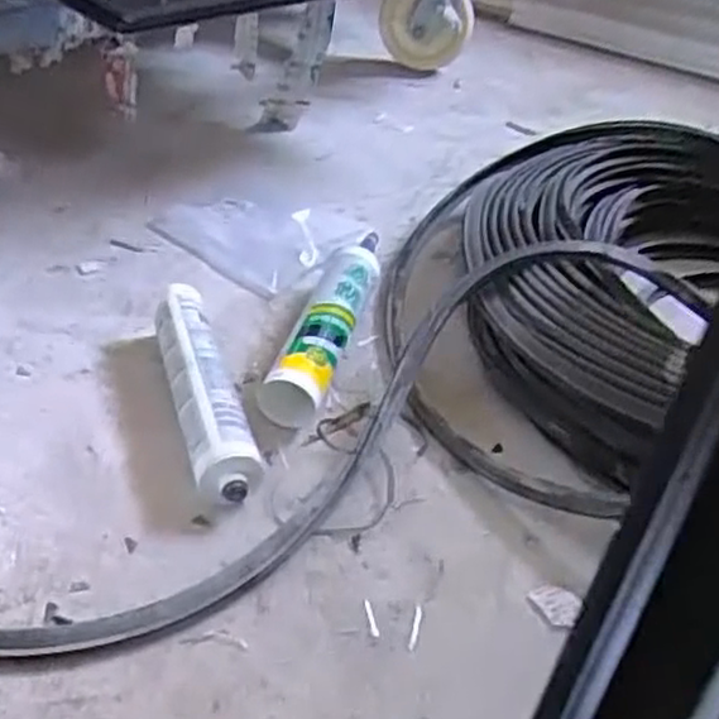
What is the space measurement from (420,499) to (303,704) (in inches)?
7.39

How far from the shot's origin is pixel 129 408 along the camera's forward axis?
0.728 metres

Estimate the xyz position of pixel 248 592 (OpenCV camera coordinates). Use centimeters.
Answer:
(-7.3, 15.2, 59.4)

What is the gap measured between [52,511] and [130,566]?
7.6 cm

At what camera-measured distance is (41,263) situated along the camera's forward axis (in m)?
0.882

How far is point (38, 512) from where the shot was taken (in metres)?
0.634

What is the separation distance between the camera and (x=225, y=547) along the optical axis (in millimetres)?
625

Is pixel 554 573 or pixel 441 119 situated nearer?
pixel 554 573

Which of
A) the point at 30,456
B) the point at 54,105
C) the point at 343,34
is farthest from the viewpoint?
the point at 343,34

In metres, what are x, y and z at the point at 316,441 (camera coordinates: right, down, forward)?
(-0.034, 0.065, 0.717)

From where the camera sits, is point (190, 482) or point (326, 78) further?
point (326, 78)

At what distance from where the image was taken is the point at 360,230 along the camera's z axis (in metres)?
0.949

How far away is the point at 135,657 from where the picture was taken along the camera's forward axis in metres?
0.557

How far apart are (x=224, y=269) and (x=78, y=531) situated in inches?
14.12

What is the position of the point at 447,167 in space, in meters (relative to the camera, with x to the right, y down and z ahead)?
(0.112, -0.244, 1.144)

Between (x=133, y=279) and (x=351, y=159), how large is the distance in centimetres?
38.1

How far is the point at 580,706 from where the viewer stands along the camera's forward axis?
0.111 meters

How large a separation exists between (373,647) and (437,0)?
994 millimetres

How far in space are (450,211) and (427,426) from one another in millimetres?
342

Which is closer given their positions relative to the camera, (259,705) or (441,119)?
(259,705)

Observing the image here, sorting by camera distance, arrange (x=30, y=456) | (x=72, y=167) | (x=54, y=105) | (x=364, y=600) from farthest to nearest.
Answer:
(x=54, y=105) → (x=72, y=167) → (x=30, y=456) → (x=364, y=600)

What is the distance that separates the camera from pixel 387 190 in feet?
3.558

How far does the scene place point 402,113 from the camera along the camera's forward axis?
125.1cm
